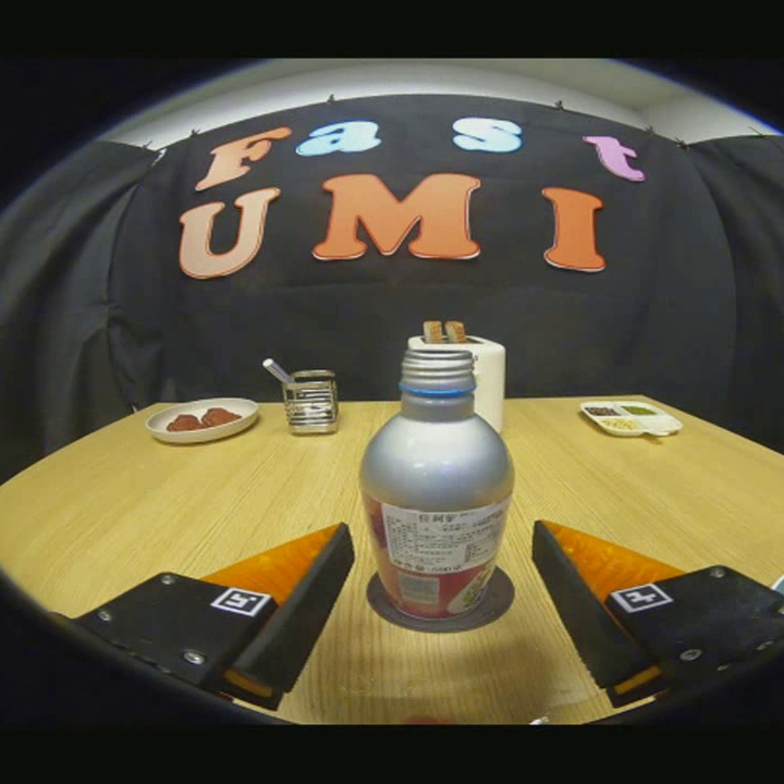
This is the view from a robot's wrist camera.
Ignore everything else; how wide is the bottle? Measure in centimeters.
Answer: 6.8 cm.
I need to know which is nearer the camera, the dark round coaster or the wooden table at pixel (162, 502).
Answer: The dark round coaster.
Any idea how far the dark round coaster at pixel (488, 612) is from the wooden table? Measure in centimeters.
Answer: 34.6 cm.
